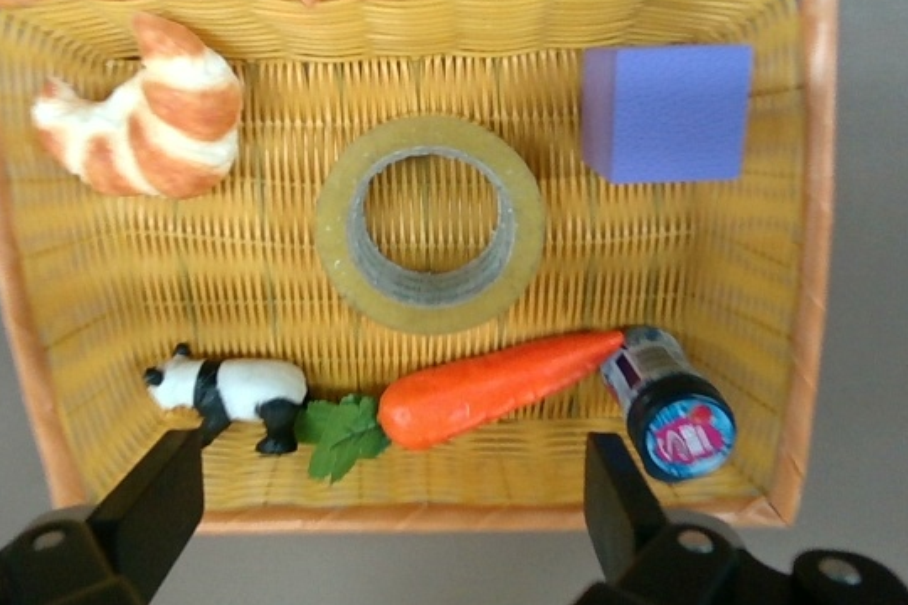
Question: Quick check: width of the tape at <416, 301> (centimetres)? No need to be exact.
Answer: approximately 11 cm

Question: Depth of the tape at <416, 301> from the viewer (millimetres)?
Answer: approximately 336 mm

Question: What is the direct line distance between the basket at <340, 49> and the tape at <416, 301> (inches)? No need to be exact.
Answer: approximately 5 in

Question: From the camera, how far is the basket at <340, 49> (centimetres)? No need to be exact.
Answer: approximately 34 cm

